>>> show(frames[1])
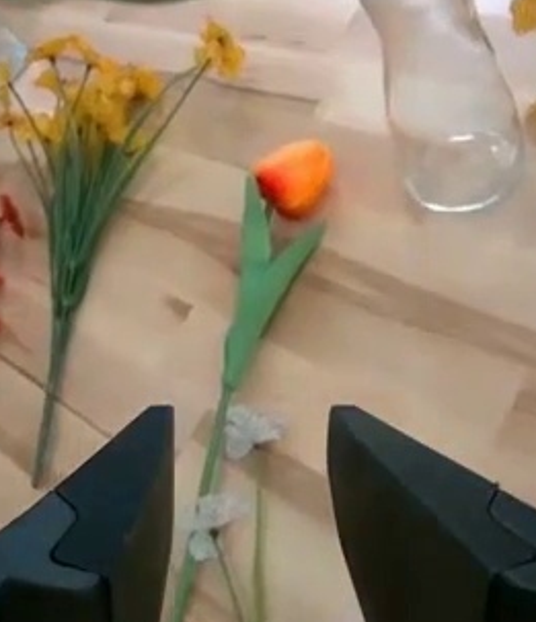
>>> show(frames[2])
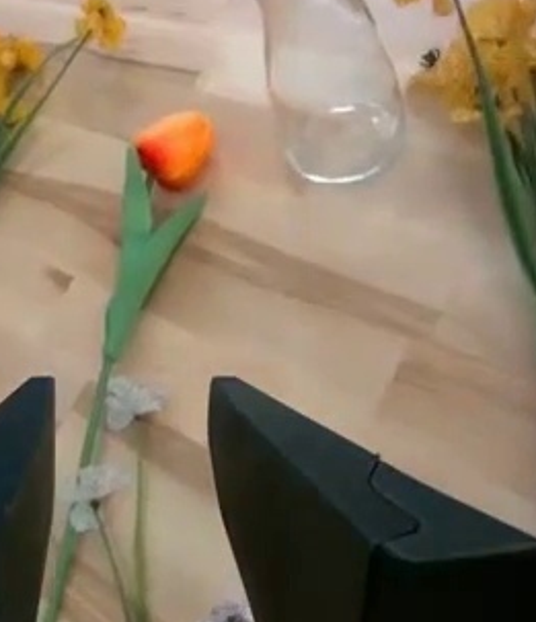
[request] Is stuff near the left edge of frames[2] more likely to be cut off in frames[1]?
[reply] No.
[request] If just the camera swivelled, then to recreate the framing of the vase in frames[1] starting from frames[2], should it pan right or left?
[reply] Left.
